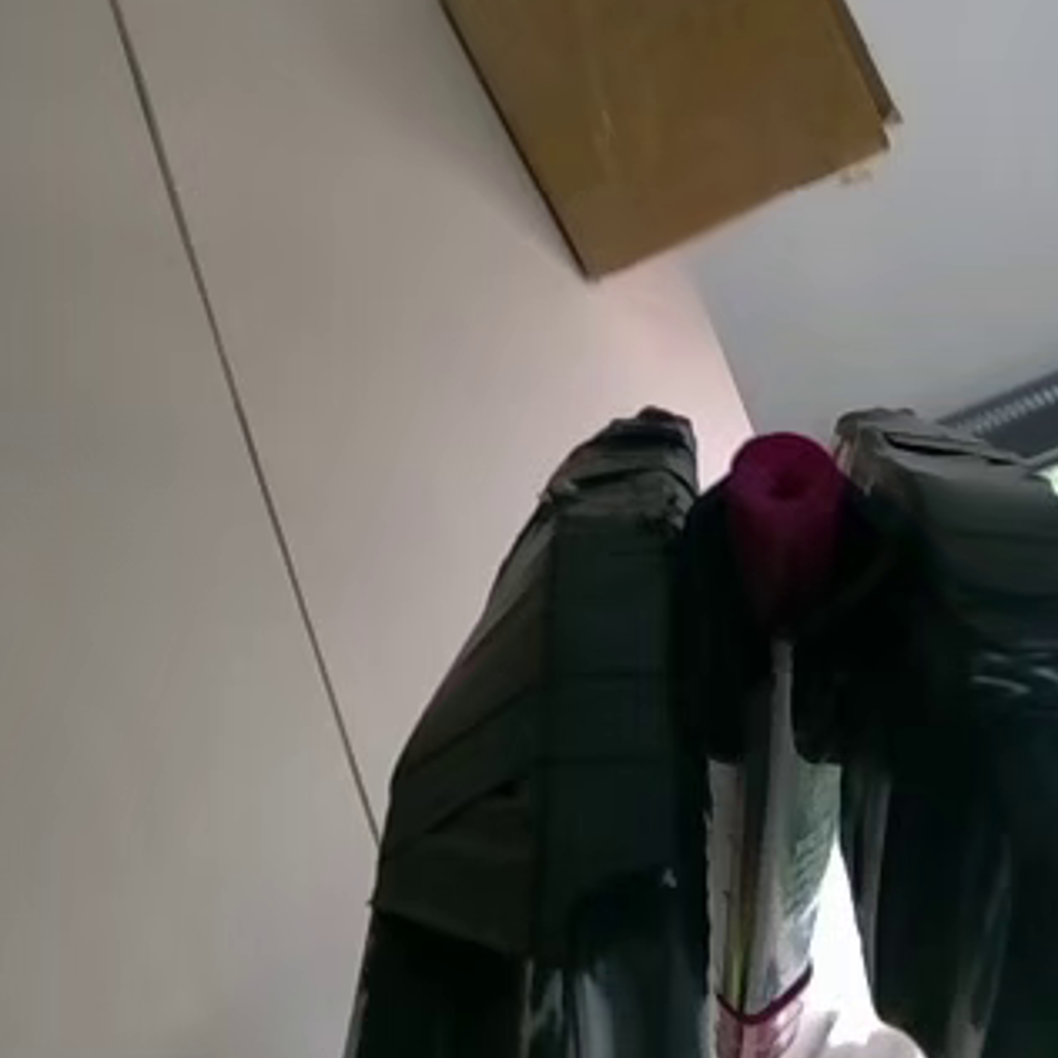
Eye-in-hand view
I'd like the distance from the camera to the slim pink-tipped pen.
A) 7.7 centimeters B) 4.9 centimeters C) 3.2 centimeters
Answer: A
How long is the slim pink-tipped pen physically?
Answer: 1.1 centimeters
